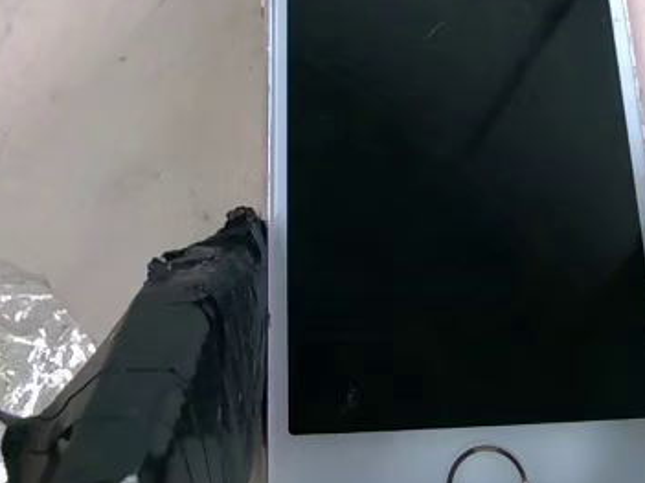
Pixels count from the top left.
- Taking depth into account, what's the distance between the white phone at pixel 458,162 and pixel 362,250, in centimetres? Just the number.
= 1.8
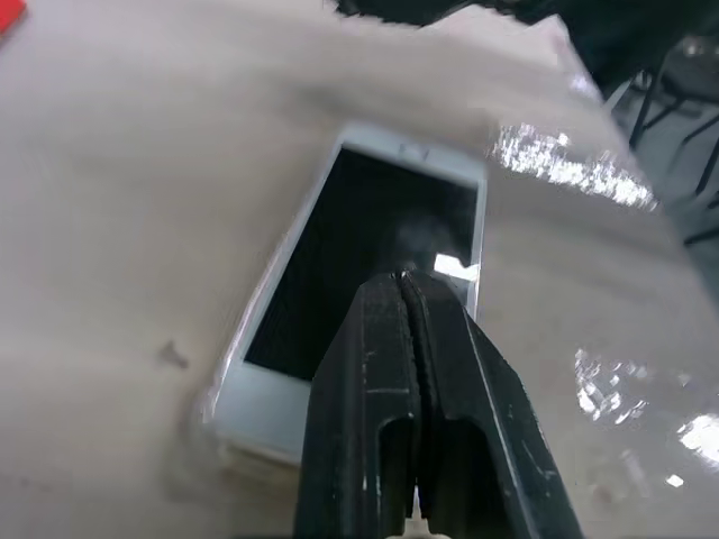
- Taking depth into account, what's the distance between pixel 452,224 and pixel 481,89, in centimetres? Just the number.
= 12.9
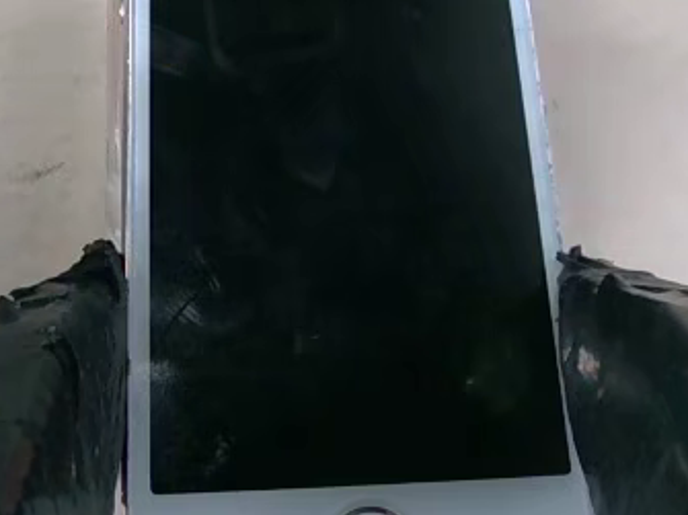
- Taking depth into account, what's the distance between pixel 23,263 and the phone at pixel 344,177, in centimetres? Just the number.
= 5.4
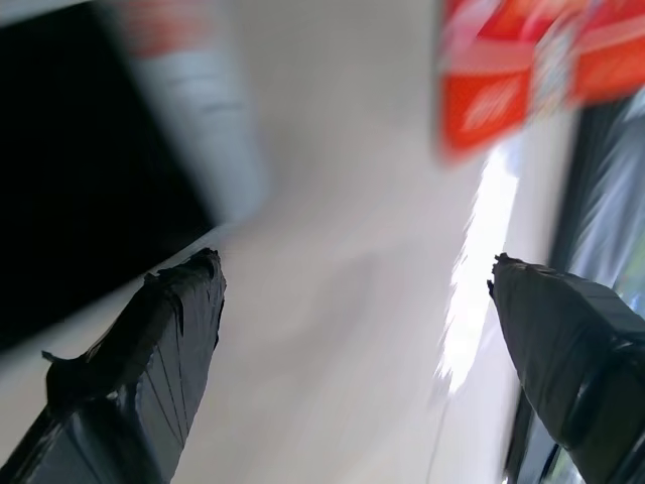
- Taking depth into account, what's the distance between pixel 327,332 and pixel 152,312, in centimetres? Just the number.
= 8.9
